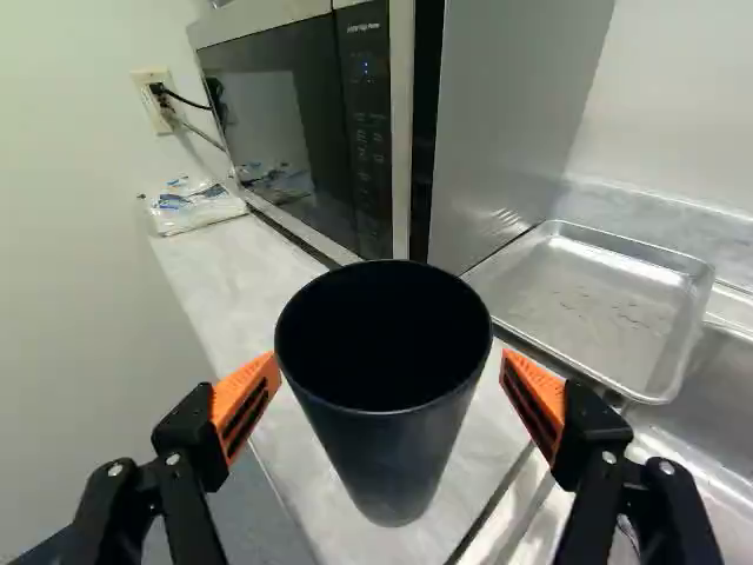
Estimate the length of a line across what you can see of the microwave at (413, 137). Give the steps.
Physical size: about 59.8 cm
Edges: (222, 137), (573, 137)
Size in the image = 573 - 222 = 351 px
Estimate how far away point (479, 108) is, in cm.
24.9
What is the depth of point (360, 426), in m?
0.090
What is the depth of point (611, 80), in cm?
41.7
